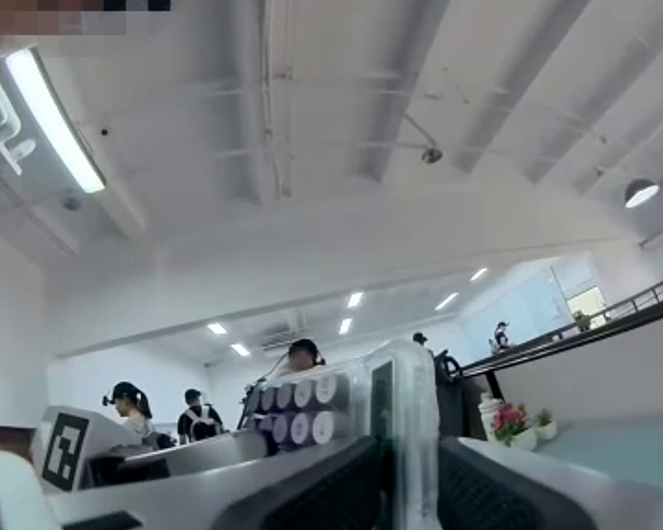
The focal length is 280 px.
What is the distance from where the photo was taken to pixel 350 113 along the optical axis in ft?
8.795

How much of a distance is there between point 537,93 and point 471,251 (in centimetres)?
219.3

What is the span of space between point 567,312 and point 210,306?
18.085ft

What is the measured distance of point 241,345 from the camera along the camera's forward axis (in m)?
5.920

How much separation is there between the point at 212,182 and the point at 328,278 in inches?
61.92

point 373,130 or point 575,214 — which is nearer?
point 373,130

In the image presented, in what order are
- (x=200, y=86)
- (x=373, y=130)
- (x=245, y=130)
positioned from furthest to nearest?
(x=373, y=130), (x=245, y=130), (x=200, y=86)

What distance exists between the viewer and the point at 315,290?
2.857m

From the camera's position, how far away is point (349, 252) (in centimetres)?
305.2

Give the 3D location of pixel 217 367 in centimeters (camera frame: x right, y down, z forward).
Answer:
(-264.3, 222.5, 613.6)

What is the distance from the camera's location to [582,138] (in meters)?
2.854

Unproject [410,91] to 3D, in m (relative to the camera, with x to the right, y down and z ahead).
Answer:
(0.651, -1.656, 2.373)

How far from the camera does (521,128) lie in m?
3.035

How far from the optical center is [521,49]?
6.933 ft

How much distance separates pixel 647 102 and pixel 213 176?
18.890 feet

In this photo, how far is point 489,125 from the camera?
9.822ft

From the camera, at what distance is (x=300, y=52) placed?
2075 millimetres

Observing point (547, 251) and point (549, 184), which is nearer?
point (547, 251)

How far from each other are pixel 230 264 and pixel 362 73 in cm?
219.4

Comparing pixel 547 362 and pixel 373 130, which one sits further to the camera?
pixel 373 130

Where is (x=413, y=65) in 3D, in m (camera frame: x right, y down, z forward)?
(0.635, -1.831, 2.207)

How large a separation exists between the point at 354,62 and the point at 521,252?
311.6 centimetres

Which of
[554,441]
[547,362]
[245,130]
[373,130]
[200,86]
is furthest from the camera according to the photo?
[373,130]
